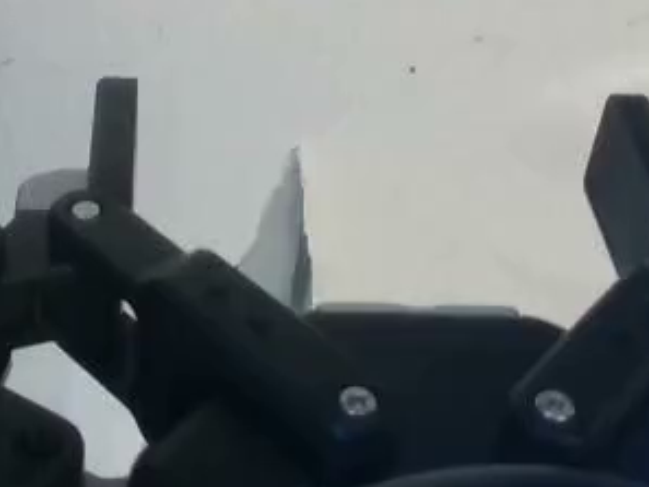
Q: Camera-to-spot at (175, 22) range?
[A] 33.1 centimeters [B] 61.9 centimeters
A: B
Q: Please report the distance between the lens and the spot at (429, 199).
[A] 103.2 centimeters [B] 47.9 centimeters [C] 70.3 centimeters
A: C
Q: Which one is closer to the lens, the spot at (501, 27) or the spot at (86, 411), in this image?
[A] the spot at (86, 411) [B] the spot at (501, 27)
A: B
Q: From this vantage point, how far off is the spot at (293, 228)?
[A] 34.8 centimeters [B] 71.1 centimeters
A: B
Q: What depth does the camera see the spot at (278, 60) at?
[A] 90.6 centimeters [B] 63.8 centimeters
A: B
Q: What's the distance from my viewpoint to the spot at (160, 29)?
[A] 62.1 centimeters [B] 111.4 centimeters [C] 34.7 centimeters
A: A
